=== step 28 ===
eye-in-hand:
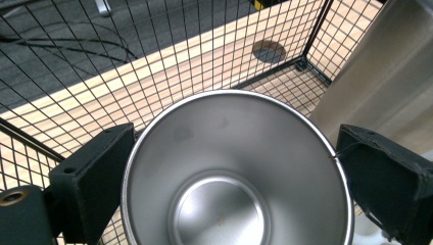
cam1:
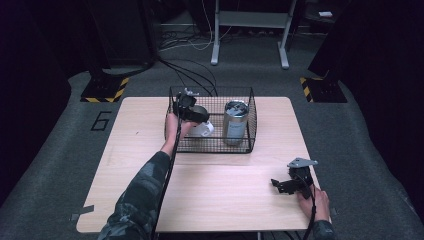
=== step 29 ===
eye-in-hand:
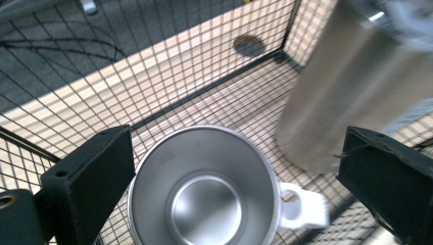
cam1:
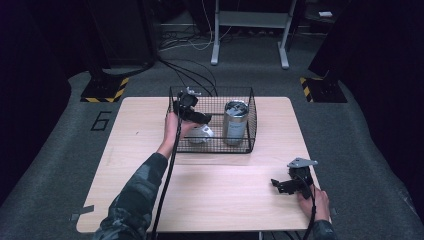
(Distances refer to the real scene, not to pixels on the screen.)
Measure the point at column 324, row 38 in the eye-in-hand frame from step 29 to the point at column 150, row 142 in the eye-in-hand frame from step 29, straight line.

About 20.5 centimetres.

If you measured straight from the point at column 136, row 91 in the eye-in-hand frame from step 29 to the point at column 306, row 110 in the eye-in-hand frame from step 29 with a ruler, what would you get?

I'd say 21.8 centimetres.

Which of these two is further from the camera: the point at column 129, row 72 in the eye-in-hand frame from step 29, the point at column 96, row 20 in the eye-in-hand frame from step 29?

I think the point at column 96, row 20 in the eye-in-hand frame from step 29.

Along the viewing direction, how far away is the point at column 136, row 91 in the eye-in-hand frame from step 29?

29.7 centimetres or so.

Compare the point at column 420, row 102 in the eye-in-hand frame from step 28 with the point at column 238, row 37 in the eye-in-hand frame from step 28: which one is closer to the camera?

The point at column 420, row 102 in the eye-in-hand frame from step 28 sits closer.

